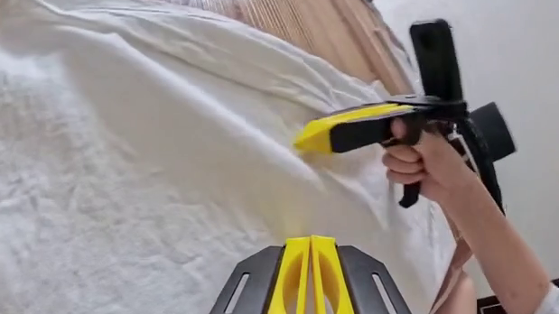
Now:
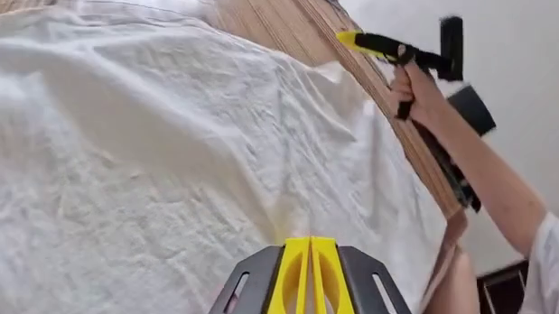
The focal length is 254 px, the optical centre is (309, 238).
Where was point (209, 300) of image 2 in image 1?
hidden
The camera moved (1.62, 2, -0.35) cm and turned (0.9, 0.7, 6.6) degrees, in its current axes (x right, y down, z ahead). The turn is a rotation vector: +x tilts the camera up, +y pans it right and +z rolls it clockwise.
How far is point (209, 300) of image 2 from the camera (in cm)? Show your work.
In image 1: hidden, so can't triangulate
Depth by eye: about 22.0 cm
